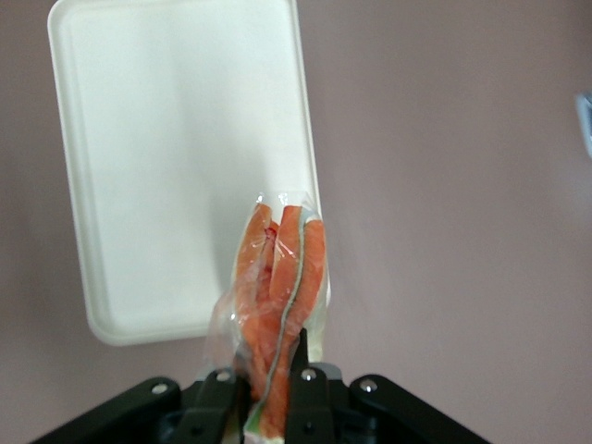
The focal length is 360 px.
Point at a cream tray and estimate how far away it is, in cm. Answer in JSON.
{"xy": [176, 139], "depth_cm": 38.5}
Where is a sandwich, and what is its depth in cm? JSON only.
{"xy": [277, 277], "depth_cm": 15.3}
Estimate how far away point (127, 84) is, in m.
0.38
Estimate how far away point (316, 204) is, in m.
0.39
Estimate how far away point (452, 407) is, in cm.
40.4
